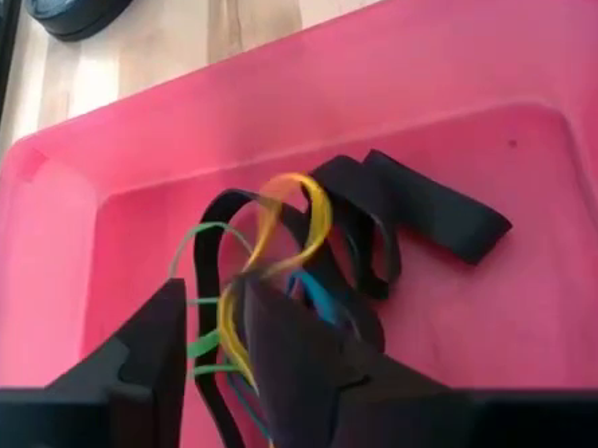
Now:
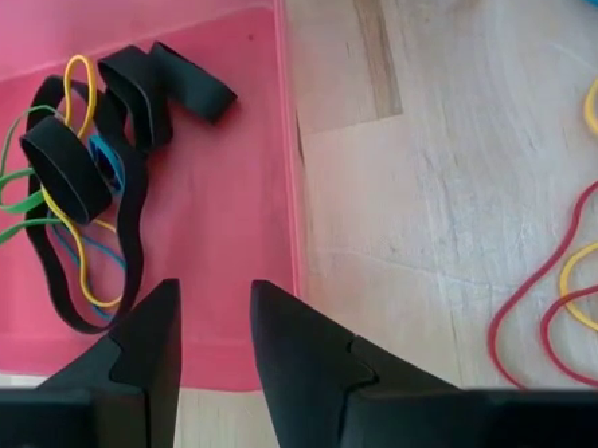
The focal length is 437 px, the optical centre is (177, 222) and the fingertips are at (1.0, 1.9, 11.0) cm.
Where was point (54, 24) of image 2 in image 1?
[223, 129]
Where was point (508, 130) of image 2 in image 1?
out of view
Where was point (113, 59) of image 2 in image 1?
[325, 176]
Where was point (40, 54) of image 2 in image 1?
[202, 159]
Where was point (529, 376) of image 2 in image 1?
out of view
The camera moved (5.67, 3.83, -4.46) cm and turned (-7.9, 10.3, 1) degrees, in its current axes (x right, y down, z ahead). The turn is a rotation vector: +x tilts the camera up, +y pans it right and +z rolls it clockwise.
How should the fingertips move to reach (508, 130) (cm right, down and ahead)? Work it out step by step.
Match in image 1: out of view, so can't triangulate
Depth by eye ≈ 16.7 cm
Right of the camera ≈ 12.9 cm
Down from the camera ≈ -3.6 cm
Offset = (right, down, depth) - fingertips = (12.9, -3.6, 16.7) - (1.0, 1.9, 11.0) = (11.9, -5.5, 5.7) cm
Between the fingers? no
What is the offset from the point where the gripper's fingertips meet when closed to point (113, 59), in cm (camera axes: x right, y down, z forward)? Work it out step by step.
Match in image 1: (325, 176)
Lens distortion: small
Without the rotation = (325, 176) rotated by (7.9, -10.3, -1) degrees = (243, 115)
Parallax in x = 243 - 113 = 130 px
Pixels from centre = 243 - 177 = 66 px
Depth = (focal length · move right - pixels from centre · move ahead) / parallax = (437 · 5.67 - 66 · (-4.46)) / 130 = (2477.79 - (-294.36)) / 130 = 2772.15 / 130 = 21.3 cm
Right of the camera = (x - centre x) · depth / focal length = (113 - 177) · 21.3 / 437 = -3.1 cm
Down from the camera = (y - centre y) · depth / focal length = (59 - 222) · 21.3 / 437 = -7.9 cm
Offset = (right, down, depth) - fingertips = (-3.1, -7.9, 21.3) - (1.0, 1.9, 11.0) = (-4.1, -9.8, 10.3) cm
Between the fingers? no
